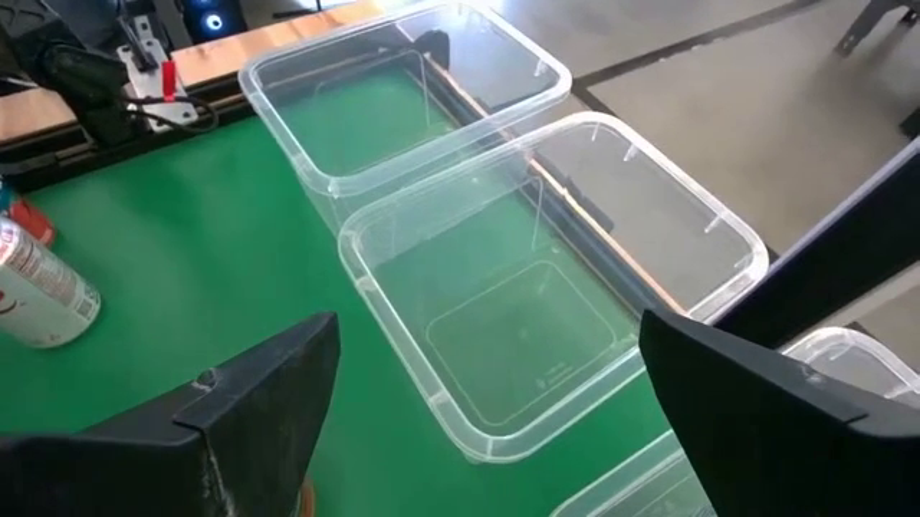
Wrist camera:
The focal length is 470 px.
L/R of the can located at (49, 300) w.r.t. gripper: Left
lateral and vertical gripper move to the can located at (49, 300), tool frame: Left by 0.346 metres, down by 0.111 metres
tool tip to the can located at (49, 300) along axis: 0.246 metres
